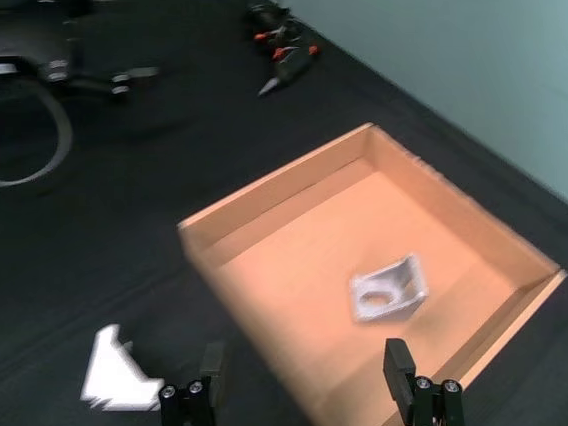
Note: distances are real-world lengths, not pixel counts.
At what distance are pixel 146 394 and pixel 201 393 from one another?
106 millimetres

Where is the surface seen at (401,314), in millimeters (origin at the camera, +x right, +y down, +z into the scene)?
(84, 73, 282)

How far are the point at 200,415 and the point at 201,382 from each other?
15 millimetres

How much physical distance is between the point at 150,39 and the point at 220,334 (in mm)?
396

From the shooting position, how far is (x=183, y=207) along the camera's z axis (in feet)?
1.122

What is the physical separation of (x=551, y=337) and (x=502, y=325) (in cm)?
5.4

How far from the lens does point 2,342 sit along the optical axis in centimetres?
25.8

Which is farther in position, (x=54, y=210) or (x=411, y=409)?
(x=54, y=210)

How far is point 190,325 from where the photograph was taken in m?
0.279

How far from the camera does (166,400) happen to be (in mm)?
129

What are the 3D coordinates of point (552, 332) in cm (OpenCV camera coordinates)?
(20.7, 9.2, 30.4)

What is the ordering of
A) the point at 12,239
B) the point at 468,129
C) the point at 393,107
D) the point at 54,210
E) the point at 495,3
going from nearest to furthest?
the point at 12,239 < the point at 54,210 < the point at 393,107 < the point at 495,3 < the point at 468,129

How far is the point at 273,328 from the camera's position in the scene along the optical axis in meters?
0.281

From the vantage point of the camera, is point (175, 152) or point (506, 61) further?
point (506, 61)

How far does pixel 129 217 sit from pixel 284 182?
0.134 meters

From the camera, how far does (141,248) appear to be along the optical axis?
31.2 centimetres

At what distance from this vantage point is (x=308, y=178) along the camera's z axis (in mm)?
357

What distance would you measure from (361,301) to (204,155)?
0.661ft

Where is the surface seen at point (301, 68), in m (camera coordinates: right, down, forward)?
(0.020, -0.171, 0.468)

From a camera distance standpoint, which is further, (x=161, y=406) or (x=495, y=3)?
(x=495, y=3)

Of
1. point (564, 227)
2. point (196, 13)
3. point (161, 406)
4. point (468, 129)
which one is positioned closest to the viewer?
point (161, 406)

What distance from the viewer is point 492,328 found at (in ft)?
0.961

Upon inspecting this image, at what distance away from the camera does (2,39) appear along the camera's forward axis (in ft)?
0.886
